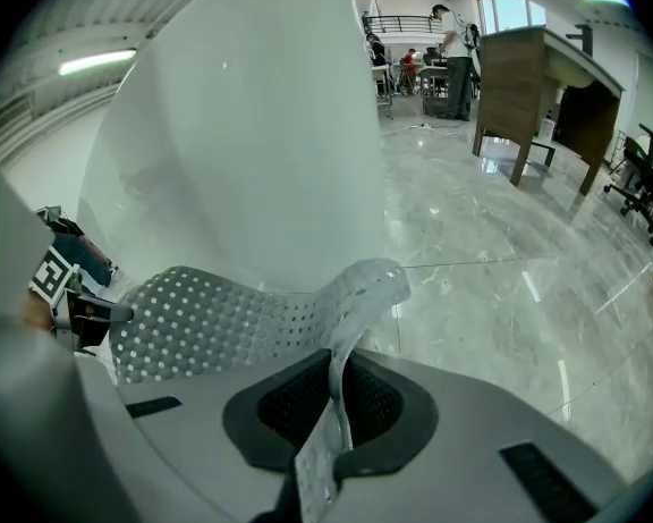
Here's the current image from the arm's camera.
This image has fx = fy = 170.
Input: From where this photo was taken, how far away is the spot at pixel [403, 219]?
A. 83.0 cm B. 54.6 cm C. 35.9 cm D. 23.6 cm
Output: B
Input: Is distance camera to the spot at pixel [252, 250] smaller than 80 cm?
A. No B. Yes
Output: B
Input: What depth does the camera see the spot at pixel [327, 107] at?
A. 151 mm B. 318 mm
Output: A
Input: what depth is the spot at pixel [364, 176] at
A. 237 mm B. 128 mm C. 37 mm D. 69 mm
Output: A
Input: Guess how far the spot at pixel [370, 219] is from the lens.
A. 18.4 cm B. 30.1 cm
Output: B
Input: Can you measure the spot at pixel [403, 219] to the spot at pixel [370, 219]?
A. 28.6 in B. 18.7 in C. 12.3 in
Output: C
